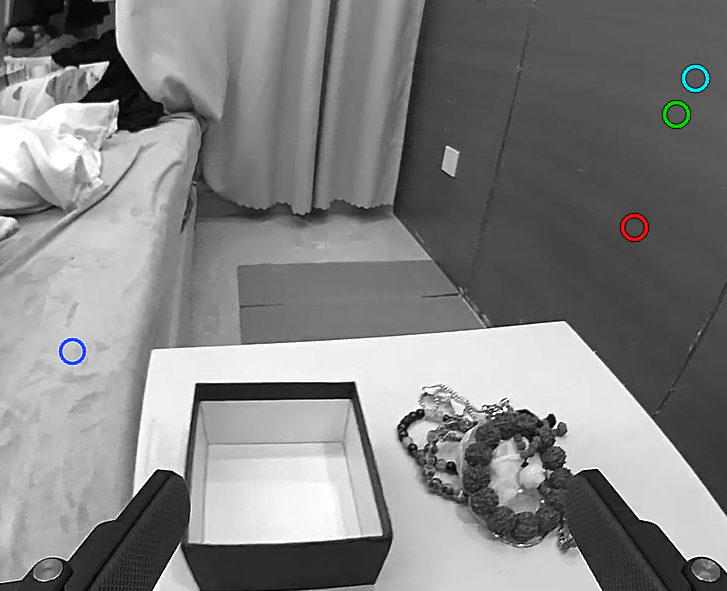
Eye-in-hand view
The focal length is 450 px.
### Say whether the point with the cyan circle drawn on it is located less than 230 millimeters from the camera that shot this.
No

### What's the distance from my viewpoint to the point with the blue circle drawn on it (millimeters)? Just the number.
348

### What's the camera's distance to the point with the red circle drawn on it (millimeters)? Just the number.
725

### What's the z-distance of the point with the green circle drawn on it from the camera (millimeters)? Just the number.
598

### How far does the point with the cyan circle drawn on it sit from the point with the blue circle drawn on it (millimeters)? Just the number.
943

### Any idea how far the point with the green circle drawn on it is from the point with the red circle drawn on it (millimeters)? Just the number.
234

